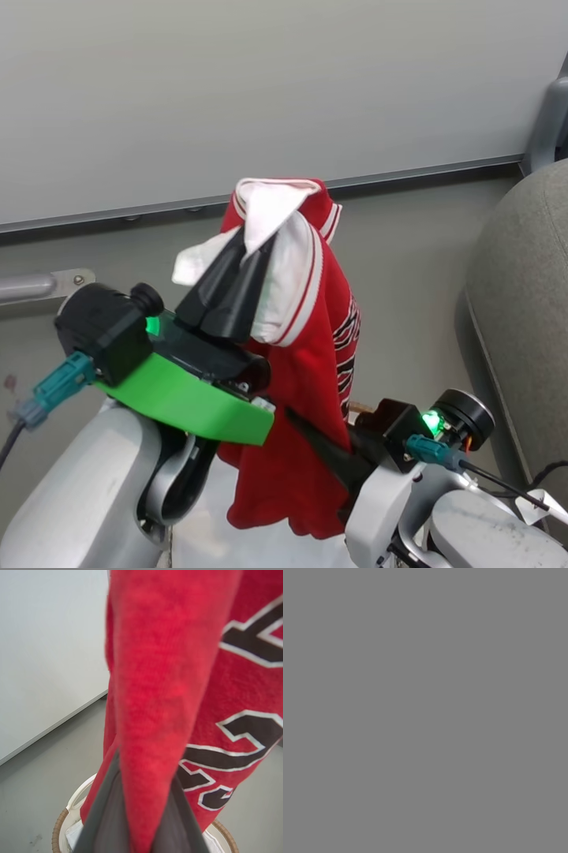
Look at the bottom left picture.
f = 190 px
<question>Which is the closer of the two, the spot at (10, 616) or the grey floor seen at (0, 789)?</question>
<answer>spot at (10, 616)</answer>
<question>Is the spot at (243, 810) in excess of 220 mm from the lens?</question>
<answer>Yes.</answer>
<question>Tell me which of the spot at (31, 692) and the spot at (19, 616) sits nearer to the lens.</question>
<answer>spot at (19, 616)</answer>
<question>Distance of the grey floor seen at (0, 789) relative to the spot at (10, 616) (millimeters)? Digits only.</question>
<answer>473</answer>
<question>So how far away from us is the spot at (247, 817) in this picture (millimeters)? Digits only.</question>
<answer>497</answer>
